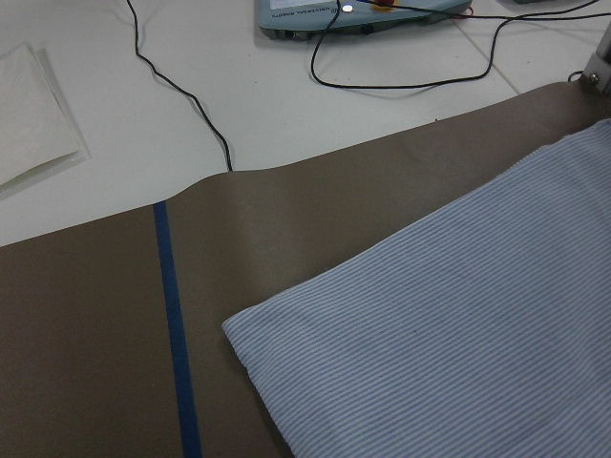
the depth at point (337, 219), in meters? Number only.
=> 0.323
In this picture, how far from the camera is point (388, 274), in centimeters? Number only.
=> 28.2
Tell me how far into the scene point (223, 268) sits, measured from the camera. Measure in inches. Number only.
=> 12.1
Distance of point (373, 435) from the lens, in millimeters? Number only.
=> 228
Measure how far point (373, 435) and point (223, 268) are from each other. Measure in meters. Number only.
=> 0.145
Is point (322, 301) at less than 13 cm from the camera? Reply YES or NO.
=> NO
